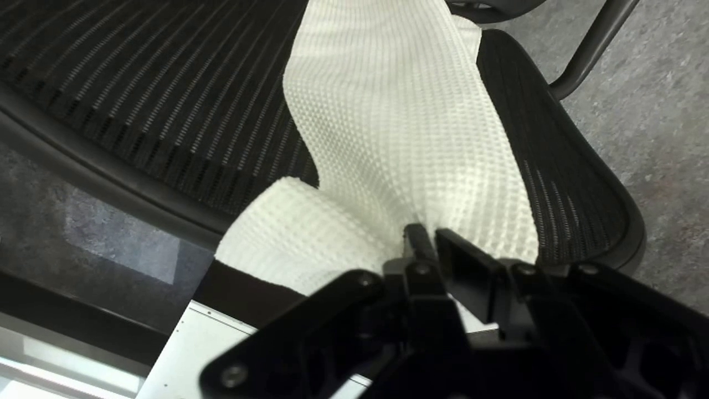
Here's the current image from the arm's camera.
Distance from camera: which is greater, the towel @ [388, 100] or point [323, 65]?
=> Point [323, 65].
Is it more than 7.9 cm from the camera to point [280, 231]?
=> Yep.
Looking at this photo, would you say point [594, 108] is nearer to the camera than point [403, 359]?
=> Nope.
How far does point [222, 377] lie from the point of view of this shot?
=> Approximately 8.4 cm.
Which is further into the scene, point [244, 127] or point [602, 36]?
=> Point [602, 36].
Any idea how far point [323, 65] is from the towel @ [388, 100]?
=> Approximately 6.2 cm.
